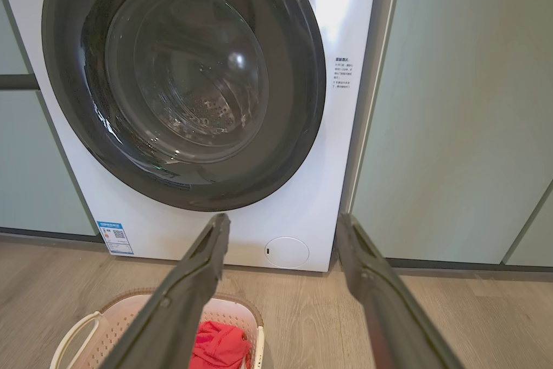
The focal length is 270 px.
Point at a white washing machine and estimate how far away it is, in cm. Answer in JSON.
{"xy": [198, 74], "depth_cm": 48.7}
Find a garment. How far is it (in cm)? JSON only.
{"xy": [222, 347], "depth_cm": 46.6}
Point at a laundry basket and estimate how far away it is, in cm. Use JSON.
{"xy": [92, 337], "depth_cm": 42.5}
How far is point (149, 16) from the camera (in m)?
0.435
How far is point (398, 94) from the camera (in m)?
0.483
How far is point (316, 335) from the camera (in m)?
0.583
